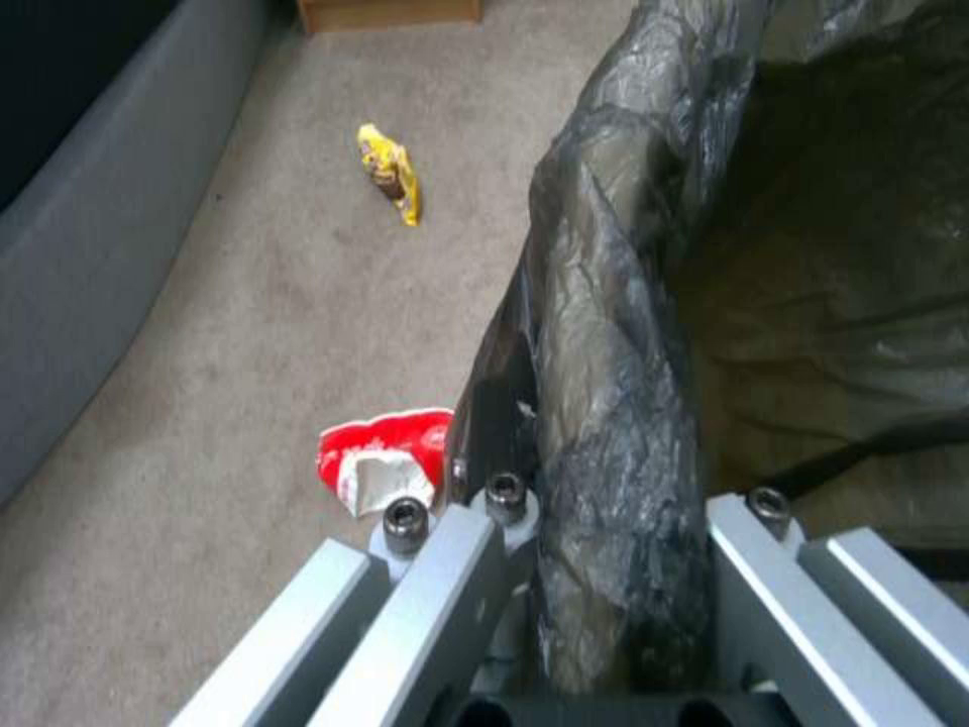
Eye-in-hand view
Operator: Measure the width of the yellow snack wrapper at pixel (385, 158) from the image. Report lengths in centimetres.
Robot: 6.0 cm.
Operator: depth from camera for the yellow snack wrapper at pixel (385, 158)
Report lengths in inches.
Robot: 30.1 in.
